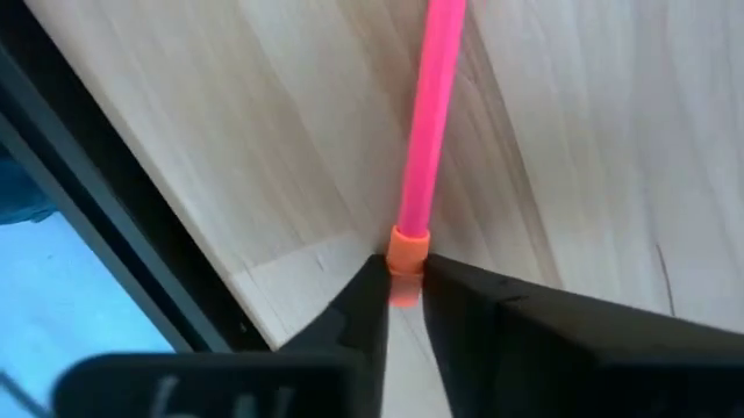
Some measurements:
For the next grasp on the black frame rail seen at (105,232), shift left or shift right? left
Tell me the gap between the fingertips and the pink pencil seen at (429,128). 1.9 in
